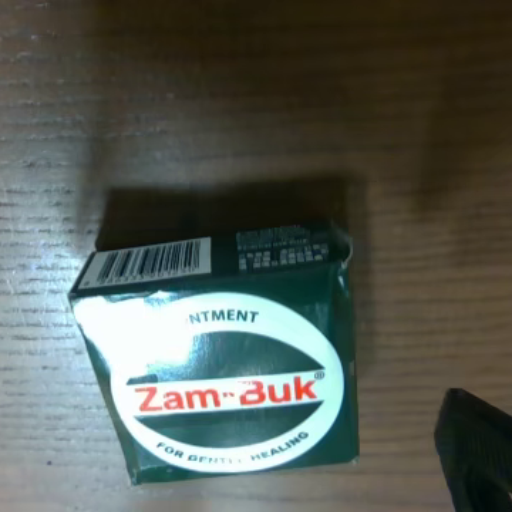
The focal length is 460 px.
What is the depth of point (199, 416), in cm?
11.1
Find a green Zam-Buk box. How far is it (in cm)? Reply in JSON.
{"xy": [216, 313], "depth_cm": 9.9}
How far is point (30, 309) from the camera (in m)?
0.131
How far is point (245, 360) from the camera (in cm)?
10.4
